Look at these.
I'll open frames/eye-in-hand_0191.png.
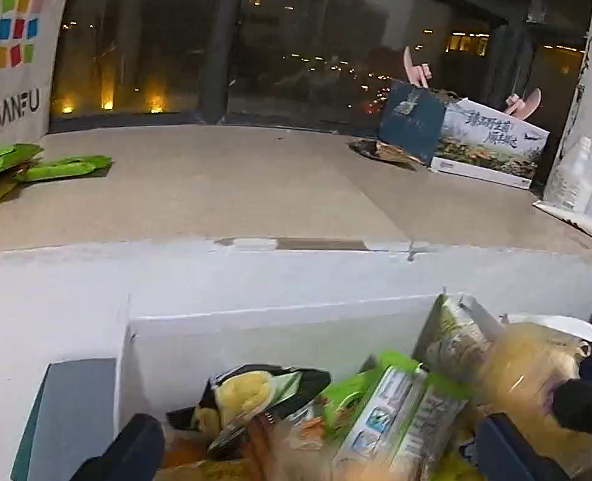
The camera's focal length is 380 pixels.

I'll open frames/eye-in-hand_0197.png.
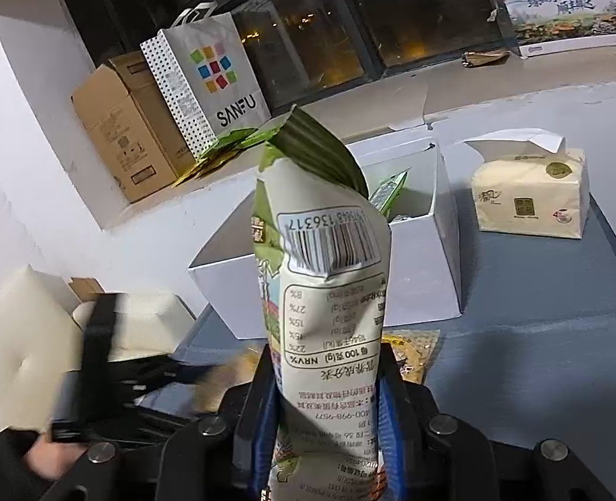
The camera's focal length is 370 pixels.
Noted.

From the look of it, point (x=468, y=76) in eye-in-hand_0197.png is 0.606m from the camera.
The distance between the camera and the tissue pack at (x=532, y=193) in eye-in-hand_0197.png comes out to 0.341m.
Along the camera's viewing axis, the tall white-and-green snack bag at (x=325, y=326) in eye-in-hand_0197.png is 0.091m out.
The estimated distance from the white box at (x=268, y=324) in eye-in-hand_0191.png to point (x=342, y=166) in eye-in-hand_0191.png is 0.385m.
